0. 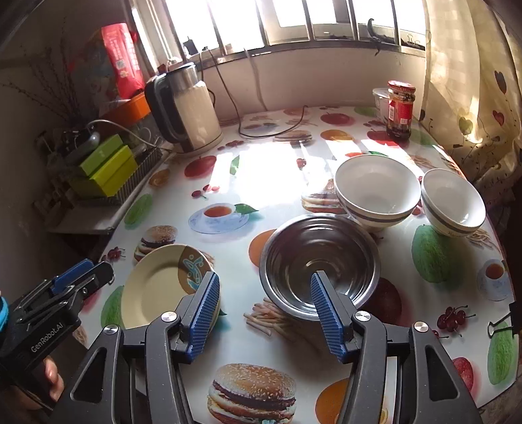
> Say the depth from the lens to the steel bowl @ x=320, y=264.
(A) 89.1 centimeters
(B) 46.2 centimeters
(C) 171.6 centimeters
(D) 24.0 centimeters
D
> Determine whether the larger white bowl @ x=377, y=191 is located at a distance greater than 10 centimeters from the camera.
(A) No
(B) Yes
B
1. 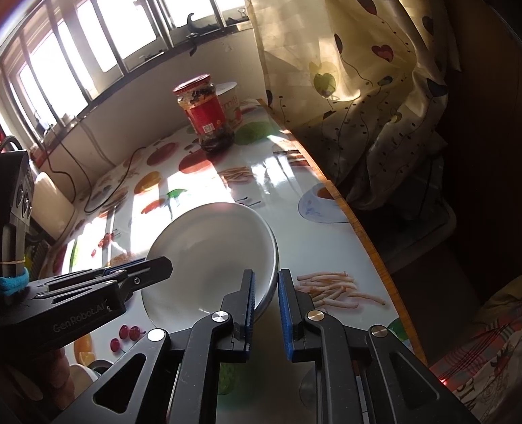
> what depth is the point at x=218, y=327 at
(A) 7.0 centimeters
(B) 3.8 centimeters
A
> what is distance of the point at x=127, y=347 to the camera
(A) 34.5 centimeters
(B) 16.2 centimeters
B
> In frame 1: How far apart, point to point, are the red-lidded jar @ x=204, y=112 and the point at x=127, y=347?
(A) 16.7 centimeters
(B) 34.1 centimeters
B
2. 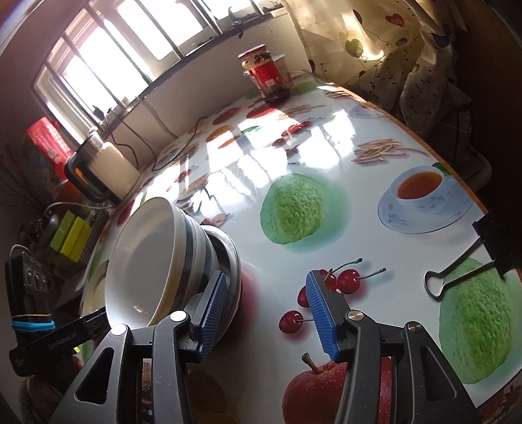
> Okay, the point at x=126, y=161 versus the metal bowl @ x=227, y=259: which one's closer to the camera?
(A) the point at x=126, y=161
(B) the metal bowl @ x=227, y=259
B
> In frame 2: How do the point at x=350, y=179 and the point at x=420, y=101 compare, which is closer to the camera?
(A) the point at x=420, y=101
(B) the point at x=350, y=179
B
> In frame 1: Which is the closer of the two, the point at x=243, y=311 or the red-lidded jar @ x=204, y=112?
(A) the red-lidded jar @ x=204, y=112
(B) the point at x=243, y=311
B
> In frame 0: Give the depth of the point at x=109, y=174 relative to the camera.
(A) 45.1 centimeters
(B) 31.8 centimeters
A
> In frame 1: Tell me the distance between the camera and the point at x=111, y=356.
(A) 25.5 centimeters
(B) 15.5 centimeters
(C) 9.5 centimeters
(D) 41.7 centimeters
B
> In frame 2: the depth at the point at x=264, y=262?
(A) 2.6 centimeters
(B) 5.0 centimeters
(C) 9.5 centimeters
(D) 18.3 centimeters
D
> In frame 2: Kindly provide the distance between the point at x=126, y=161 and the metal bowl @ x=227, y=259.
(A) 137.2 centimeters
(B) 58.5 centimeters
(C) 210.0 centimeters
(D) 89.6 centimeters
B
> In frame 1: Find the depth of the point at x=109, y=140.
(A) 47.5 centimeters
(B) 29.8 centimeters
A
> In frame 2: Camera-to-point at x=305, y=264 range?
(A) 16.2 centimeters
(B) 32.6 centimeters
A
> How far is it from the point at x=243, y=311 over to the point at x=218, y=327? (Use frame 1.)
1.5 centimeters
